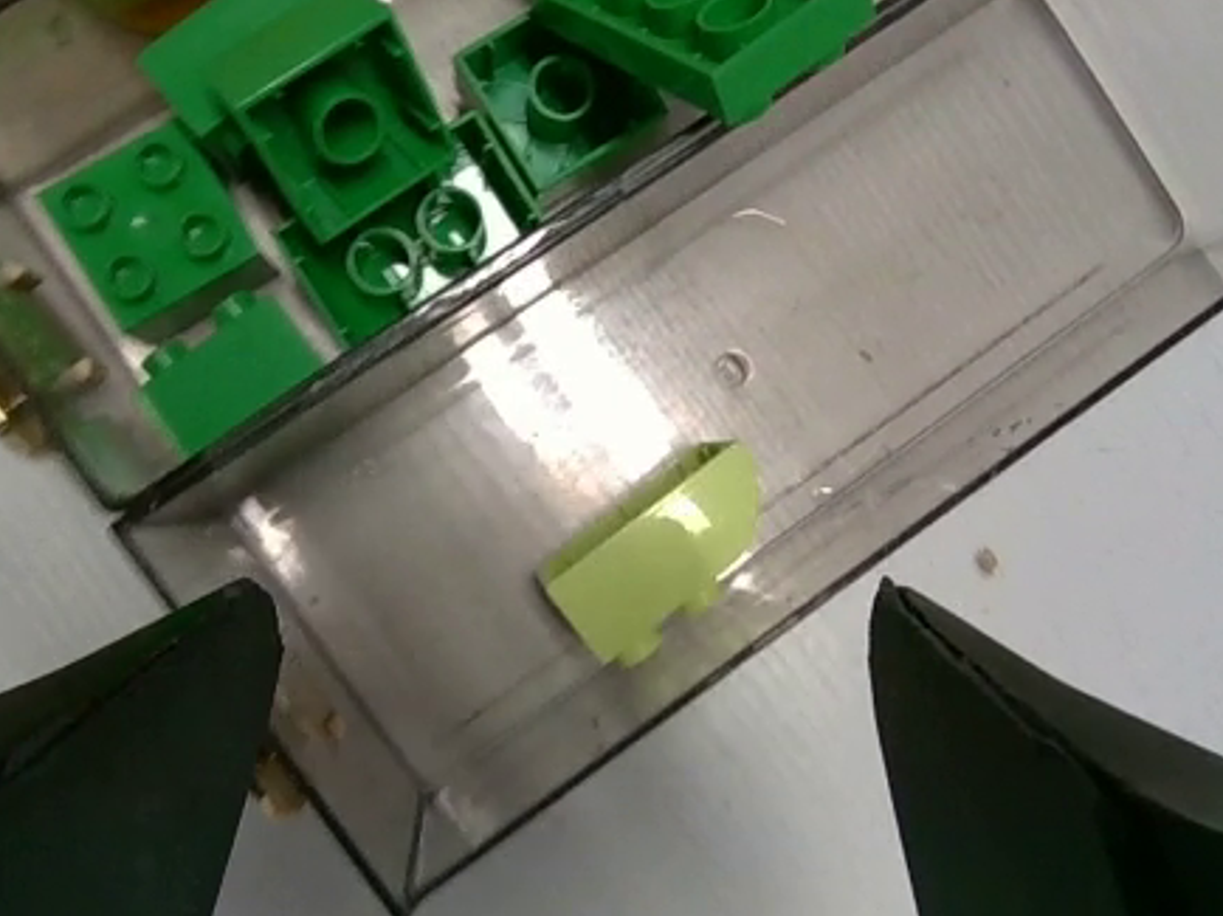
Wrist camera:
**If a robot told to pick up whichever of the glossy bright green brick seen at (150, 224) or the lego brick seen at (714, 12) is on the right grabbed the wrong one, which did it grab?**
the glossy bright green brick

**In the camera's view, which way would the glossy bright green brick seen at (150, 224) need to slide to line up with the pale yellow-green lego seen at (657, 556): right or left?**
right

